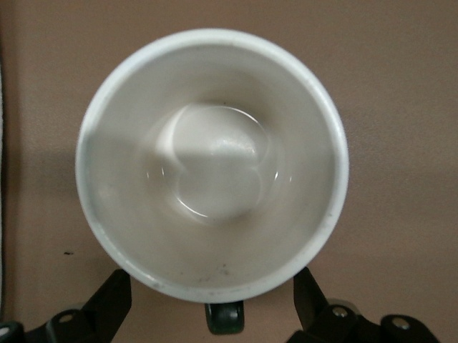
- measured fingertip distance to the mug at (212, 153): 72 mm
